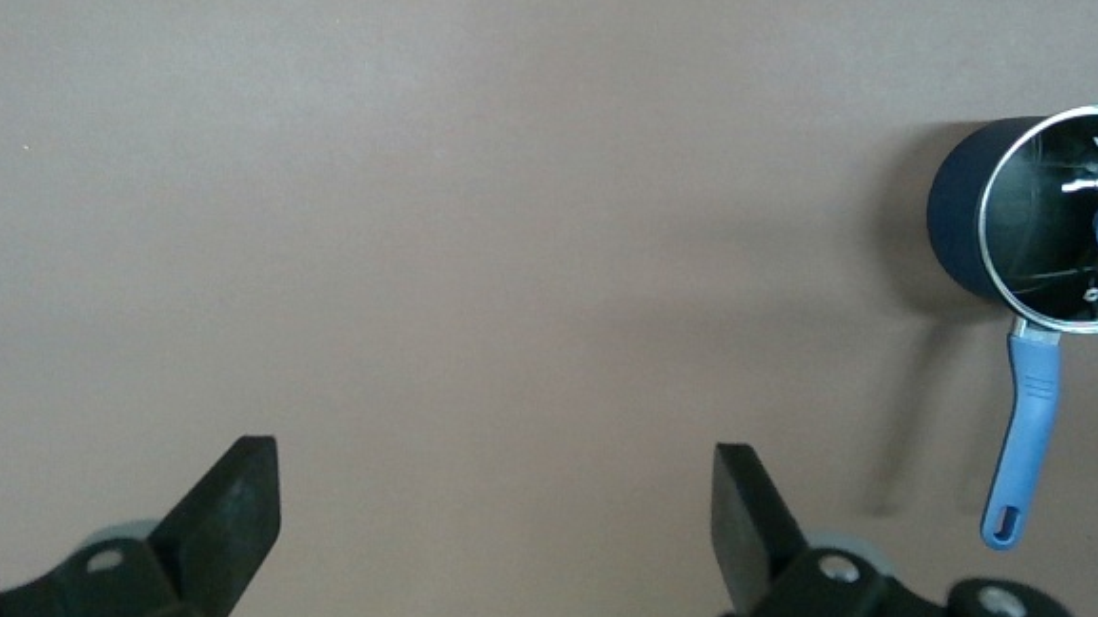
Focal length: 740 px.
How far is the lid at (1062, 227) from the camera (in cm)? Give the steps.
True size ≈ 16.3 cm
Endpoints: (1062, 113), (1062, 328)
Size in pixels = 328 − 113 = 215 px
Distance from the camera = focal length × true size / size in pixels = 740 × 16.3 / 215 = 56.1 cm
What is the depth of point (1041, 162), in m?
0.571
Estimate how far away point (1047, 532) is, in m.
0.660
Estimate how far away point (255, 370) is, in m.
0.642
